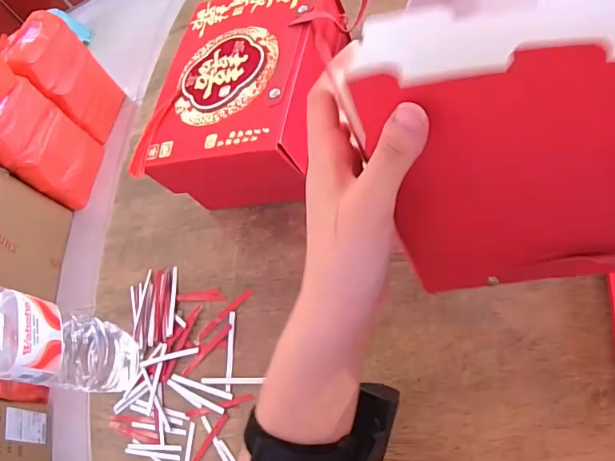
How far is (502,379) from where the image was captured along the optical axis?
320 millimetres

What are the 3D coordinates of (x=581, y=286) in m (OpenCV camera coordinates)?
(0.203, 0.039, 0.325)

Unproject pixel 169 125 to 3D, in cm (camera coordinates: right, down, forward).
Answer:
(-11.3, -8.4, 37.6)

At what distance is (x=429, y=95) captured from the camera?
0.19m

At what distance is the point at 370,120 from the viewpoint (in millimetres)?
202

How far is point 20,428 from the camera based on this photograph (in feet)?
4.37

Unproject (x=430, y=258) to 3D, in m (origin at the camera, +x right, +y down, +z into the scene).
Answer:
(0.072, 0.016, 0.283)

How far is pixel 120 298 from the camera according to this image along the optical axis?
0.48 meters

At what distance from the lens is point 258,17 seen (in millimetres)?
388

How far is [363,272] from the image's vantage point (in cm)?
21.7

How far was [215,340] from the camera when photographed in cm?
41.7

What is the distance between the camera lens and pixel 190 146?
1.174ft
